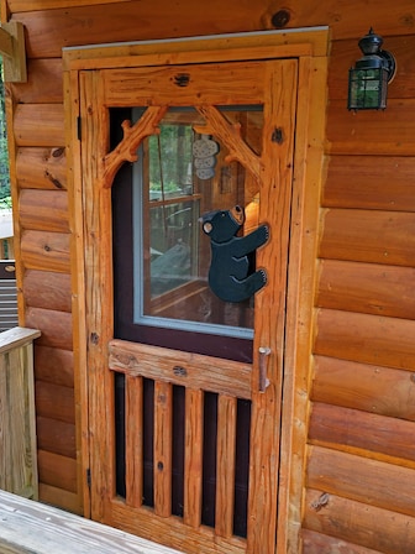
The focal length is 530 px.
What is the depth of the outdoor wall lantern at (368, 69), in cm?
159.8
